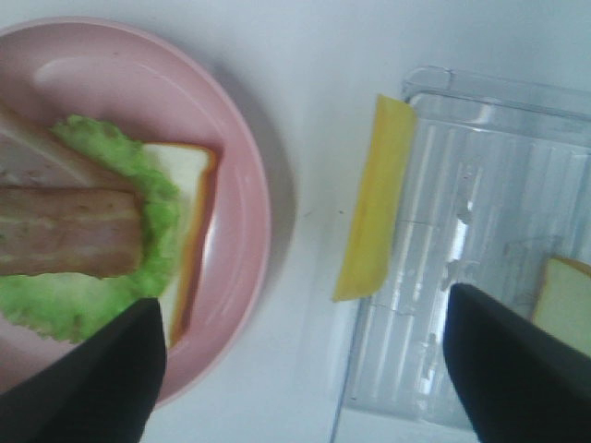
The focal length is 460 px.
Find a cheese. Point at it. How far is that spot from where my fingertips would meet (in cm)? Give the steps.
Where the fingertips would meet: pixel (296, 324), depth ~ 12.0 cm
Cheese: pixel (378, 209), depth ~ 19.2 cm
Forward = object depth - fingertip depth = 19.2 - 12.0 = 7.2 cm
Right of the fingertips ~ 3.4 cm
Down from the fingertips ~ -2.9 cm
Total distance = sqrt(forward**2 + right**2 + down**2) = sqrt(7.2**2 + 3.4**2 + (-2.9)**2) = 8.5 cm
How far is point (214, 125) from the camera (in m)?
0.247
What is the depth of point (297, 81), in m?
0.258
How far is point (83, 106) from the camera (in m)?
0.257
